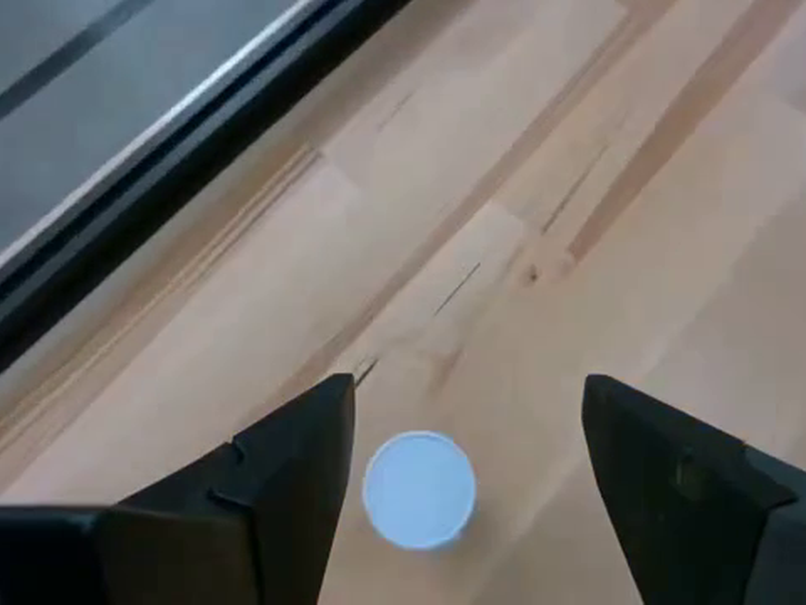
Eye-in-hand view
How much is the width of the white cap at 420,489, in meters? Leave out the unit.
0.026
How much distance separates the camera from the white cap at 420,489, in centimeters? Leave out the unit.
12.5
